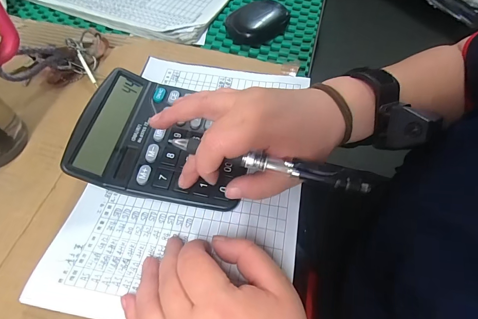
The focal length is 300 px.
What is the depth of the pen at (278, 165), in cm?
21.6
